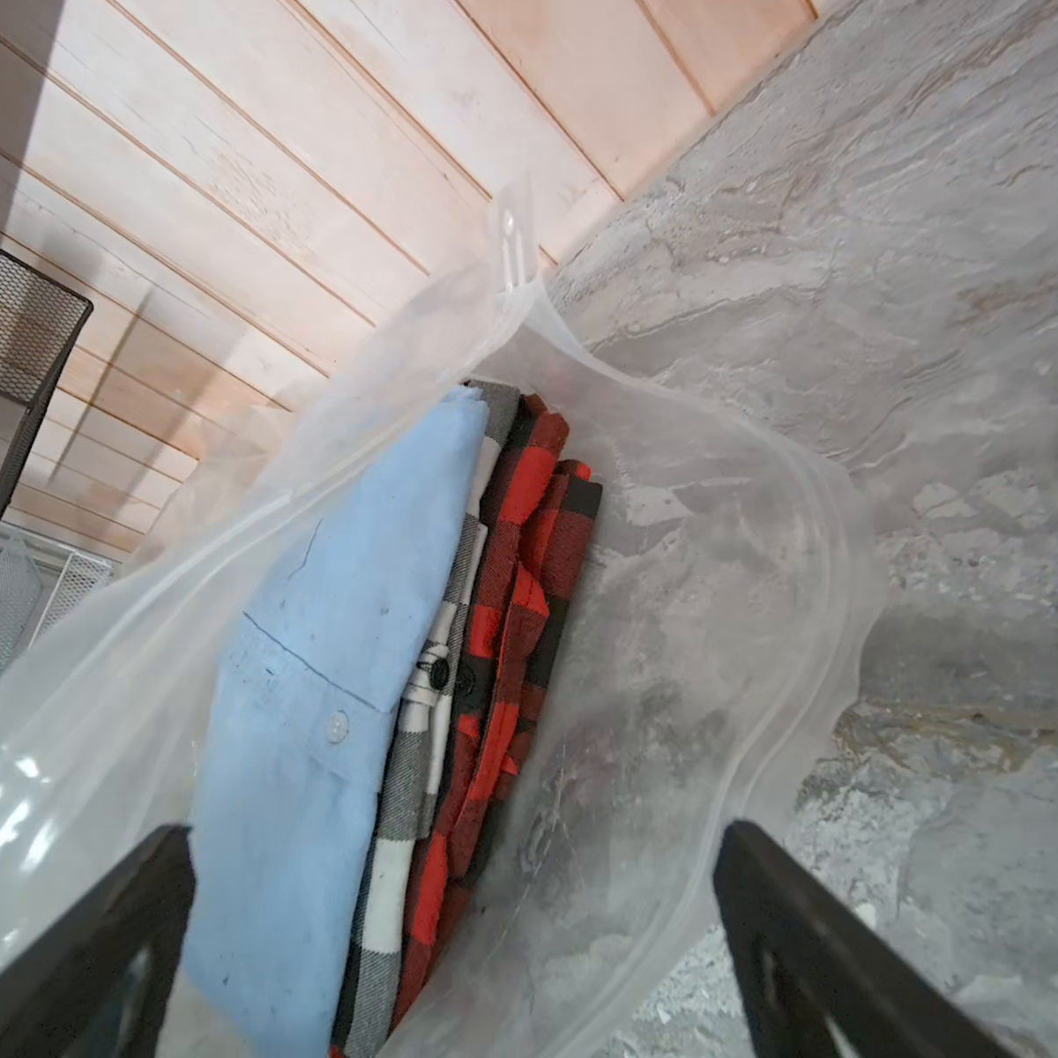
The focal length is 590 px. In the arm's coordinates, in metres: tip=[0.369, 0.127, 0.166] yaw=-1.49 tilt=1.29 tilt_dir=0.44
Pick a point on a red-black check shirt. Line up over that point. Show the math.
Red-black check shirt: at (518, 597)
Spot straight below the gripper: (863, 934)
Error right in the image ~ -0.076 m
Error up in the image ~ 0.117 m
Image right, in the arm's axes = (cos(yaw), sin(yaw)) = (cos(-1.49), sin(-1.49)) = (0.081, -0.997)
Image up, in the arm's axes = (-sin(yaw), cos(yaw)) = (0.997, 0.081)
Move = error right * image right + error up * image up = -0.076 * (0.081, -0.997) + 0.117 * (0.997, 0.081) = (0.110, 0.085) m
Goal = tip + move = (0.369, 0.127) + (0.110, 0.085) = (0.479, 0.212) m
Length of the move = sqrt(0.110**2 + 0.085**2) = 0.139 m
Lined up to begin with (within 0.02 m)? 0.139 >= 0.02, so no
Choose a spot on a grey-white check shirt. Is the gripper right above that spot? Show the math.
Grey-white check shirt: at (415, 734)
Spot straight below the gripper: (863, 934)
Error right in the image ~ -0.118 m
Error up in the image ~ 0.066 m
Image right, in the arm's axes = (cos(yaw), sin(yaw)) = (cos(-1.49), sin(-1.49)) = (0.081, -0.997)
Image up, in the arm's axes = (-sin(yaw), cos(yaw)) = (0.997, 0.081)
Move = error right * image right + error up * image up = -0.118 * (0.081, -0.997) + 0.066 * (0.997, 0.081) = (0.056, 0.123) m
Goal = tip + move = (0.369, 0.127) + (0.056, 0.123) = (0.425, 0.250) m
Length of the move = sqrt(0.056**2 + 0.123**2) = 0.135 m
Lined up (within 0.02 m)? 0.135 >= 0.02, so no
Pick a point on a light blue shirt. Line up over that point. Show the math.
Light blue shirt: at (325, 640)
Spot straight below the gripper: (863, 934)
Error right in the image ~ -0.139 m
Error up in the image ~ 0.103 m
Image right, in the arm's axes = (cos(yaw), sin(yaw)) = (cos(-1.49), sin(-1.49)) = (0.081, -0.997)
Image up, in the arm's axes = (-sin(yaw), cos(yaw)) = (0.997, 0.081)
Move = error right * image right + error up * image up = -0.139 * (0.081, -0.997) + 0.103 * (0.997, 0.081) = (0.091, 0.147) m
Goal = tip + move = (0.369, 0.127) + (0.091, 0.147) = (0.460, 0.274) m
Length of the move = sqrt(0.091**2 + 0.147**2) = 0.173 m
Lined up to begin with (within 0.02 m)? 0.173 >= 0.02, so no
